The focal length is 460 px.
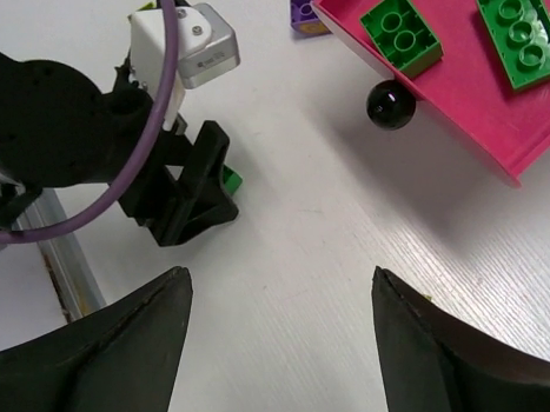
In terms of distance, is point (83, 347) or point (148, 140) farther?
point (148, 140)

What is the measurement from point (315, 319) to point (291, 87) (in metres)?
0.22

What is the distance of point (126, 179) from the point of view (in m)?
0.27

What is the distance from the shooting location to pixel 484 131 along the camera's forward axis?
26.7cm

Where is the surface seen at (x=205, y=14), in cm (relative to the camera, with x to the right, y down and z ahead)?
(-4.1, -11.3, 28.1)

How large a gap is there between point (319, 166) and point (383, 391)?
7.62 inches

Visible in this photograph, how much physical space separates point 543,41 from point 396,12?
0.09 metres

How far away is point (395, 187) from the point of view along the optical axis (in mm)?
384

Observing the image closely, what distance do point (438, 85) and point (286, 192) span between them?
0.554ft

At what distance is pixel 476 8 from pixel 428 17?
0.095 feet

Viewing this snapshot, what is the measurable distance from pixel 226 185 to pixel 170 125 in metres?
0.10

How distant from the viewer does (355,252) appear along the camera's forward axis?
0.38 m

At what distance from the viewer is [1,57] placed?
200 mm

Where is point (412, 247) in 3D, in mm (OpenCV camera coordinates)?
(111, 34, 364)

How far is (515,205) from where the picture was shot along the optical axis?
1.152 ft

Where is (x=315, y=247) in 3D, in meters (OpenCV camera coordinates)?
(0.034, 0.035, 0.387)

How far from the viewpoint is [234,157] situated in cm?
43.7

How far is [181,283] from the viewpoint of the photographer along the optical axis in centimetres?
13.9

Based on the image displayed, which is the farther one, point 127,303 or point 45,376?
point 127,303

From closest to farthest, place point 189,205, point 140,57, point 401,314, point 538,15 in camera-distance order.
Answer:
point 401,314
point 538,15
point 140,57
point 189,205

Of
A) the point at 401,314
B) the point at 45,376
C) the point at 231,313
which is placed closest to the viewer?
the point at 45,376

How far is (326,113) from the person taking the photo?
0.42 meters

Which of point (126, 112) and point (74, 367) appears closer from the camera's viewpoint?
point (74, 367)
